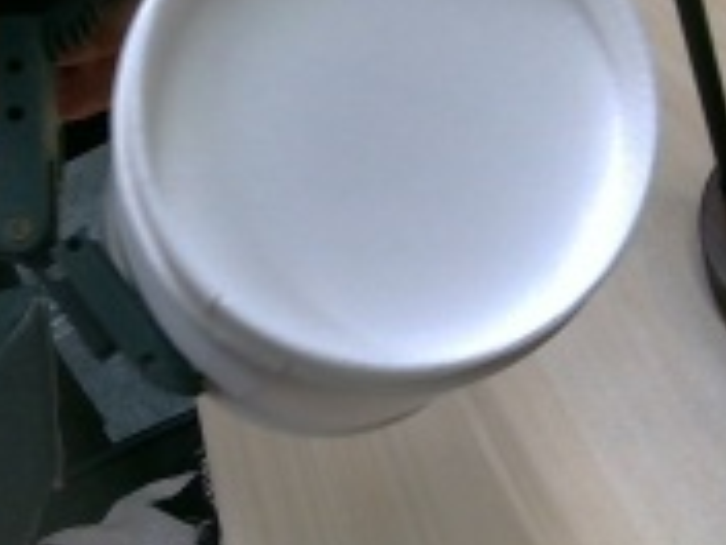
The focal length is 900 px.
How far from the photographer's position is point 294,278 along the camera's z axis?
10.4cm

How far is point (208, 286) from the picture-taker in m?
0.10

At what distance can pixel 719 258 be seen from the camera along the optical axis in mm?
253

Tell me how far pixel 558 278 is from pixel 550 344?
165 millimetres

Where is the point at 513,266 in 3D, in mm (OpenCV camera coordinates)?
(18, -1, 109)

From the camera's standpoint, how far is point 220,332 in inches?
4.11

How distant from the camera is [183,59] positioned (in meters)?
0.11

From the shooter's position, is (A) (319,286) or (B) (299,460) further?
(B) (299,460)

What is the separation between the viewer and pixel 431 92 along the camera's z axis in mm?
112

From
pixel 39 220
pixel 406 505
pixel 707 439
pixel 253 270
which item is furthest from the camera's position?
pixel 406 505

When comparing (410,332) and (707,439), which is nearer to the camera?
(410,332)

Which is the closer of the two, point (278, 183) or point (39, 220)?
point (278, 183)

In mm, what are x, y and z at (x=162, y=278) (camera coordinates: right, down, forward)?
(-24, 1, 105)

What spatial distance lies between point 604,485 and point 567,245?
0.14m

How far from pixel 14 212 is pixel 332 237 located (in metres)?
0.09

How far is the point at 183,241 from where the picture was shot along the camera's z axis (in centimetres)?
10.1

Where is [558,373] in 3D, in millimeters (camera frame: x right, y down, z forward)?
(57, 29, 262)

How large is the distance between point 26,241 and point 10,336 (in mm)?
93

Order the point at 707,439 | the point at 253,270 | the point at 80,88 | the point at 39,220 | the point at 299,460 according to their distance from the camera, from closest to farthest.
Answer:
the point at 253,270 < the point at 39,220 < the point at 80,88 < the point at 707,439 < the point at 299,460

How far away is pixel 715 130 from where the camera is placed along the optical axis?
24.9 cm

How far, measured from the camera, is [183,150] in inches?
4.11
